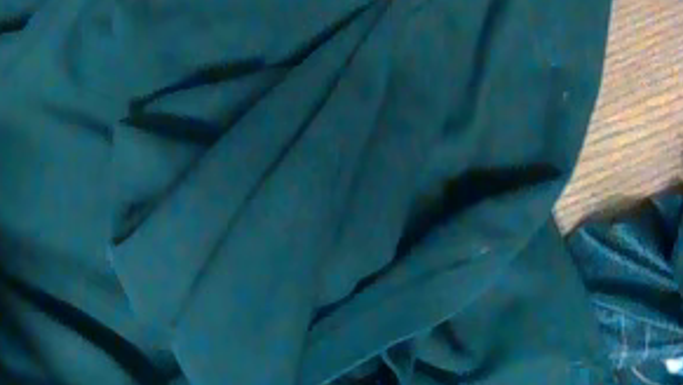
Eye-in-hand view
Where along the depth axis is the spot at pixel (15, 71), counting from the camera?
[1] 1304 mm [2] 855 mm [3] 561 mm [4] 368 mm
[4] 368 mm
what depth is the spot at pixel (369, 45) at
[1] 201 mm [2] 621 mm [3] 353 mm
[3] 353 mm
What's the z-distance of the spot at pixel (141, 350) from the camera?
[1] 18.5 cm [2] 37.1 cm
[2] 37.1 cm
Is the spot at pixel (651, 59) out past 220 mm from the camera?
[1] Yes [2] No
[1] Yes
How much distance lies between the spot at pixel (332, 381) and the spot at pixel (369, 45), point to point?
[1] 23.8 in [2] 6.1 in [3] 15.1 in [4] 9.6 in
[2] 6.1 in
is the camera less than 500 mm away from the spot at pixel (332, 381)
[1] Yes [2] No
[1] Yes
